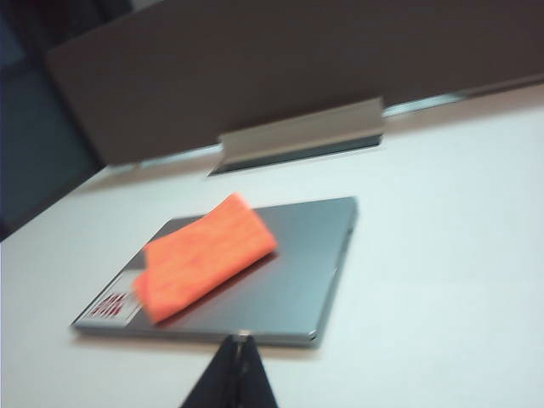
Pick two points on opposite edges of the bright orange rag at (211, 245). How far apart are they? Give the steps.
Actual size ≈ 17.8 cm
Edges: (136, 295), (257, 216)
Size in pixels = √((257 − 136)² + (295 − 216)²) = 145 px
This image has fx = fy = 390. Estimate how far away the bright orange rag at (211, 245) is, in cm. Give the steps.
Depth = focal length × actual size ÷ size in pixels = 390 × 17.8 ÷ 145 = 47.9 cm
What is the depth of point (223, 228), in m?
0.521
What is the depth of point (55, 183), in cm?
333.8
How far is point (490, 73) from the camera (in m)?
0.664
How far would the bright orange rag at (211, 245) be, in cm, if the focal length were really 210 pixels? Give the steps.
Depth = focal length × actual size ÷ size in pixels = 210 × 17.8 ÷ 145 = 25.8 cm
